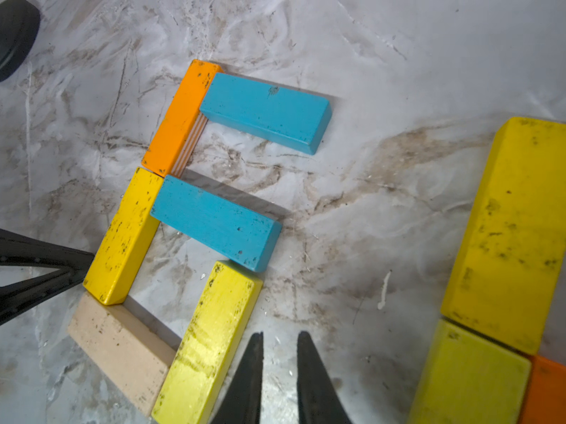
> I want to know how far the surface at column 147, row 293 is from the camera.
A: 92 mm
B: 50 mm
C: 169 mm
C
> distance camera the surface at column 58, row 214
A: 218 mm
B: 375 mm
A
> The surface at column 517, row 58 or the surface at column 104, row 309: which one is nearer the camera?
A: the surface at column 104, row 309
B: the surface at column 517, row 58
B
